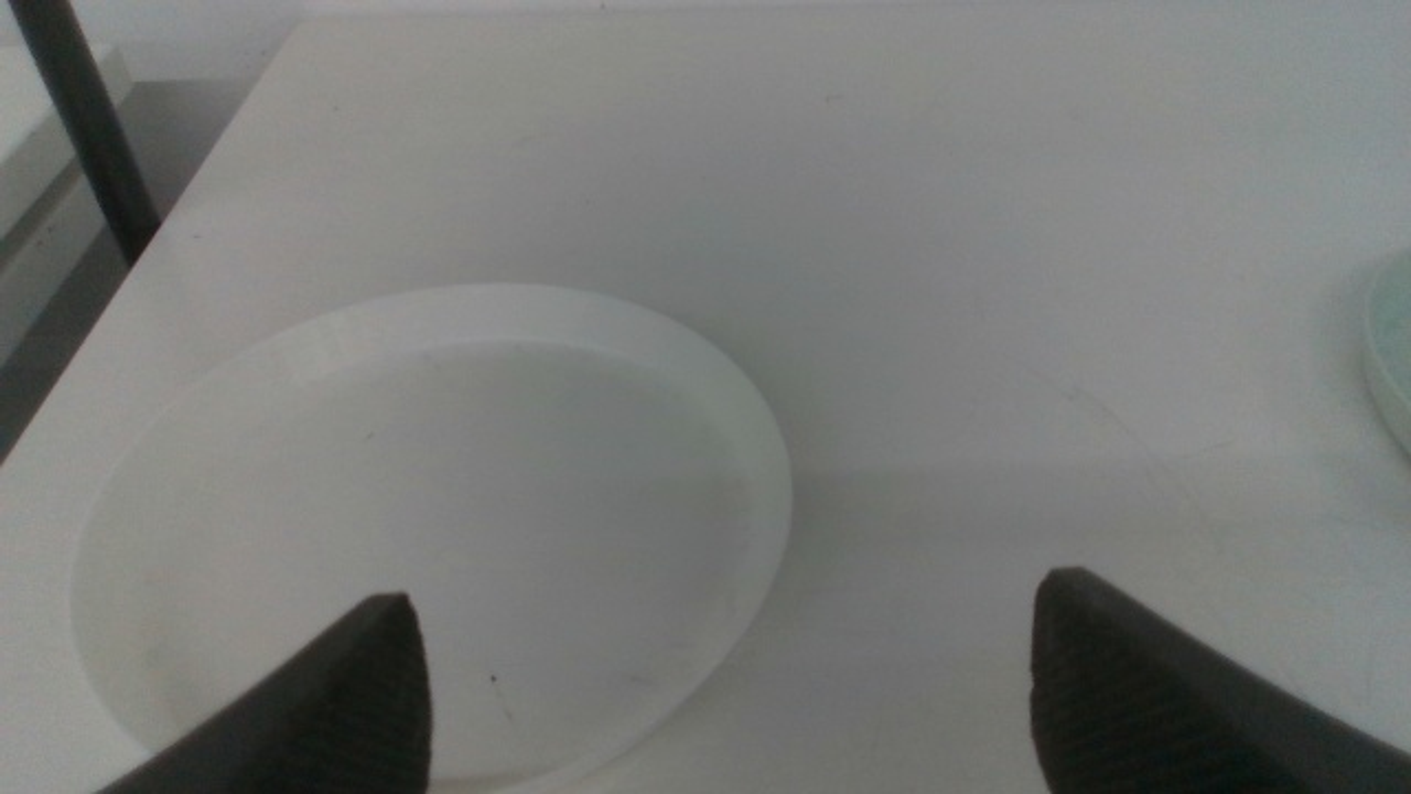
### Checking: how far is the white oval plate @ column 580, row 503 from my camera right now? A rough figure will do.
The camera is 29 cm from the white oval plate @ column 580, row 503.

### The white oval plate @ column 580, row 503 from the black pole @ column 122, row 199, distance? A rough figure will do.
Close to 25 cm.

